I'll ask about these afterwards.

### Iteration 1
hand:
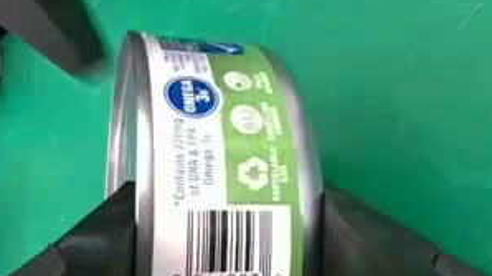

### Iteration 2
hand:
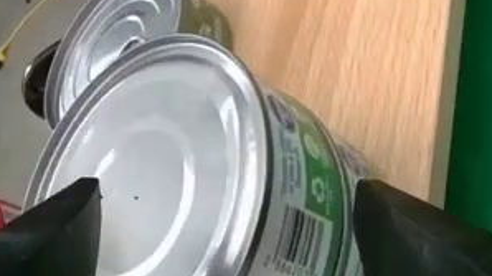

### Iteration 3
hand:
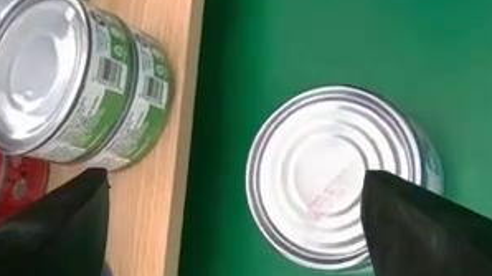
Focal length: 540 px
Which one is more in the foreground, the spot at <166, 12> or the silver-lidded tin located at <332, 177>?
The silver-lidded tin located at <332, 177>.
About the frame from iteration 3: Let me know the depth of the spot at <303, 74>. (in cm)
29.8 centimetres.
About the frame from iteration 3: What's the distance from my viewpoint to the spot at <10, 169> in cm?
29.5 centimetres.
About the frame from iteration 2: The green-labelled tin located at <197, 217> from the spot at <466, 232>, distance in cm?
5.0 centimetres.
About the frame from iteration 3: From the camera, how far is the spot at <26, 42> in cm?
25.5 centimetres.
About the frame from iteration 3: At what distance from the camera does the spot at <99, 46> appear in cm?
23.5 centimetres.
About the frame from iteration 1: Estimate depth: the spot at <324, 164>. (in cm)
16.2 centimetres.
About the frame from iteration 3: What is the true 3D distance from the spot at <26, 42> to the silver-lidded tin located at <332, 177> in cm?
16.1 centimetres.
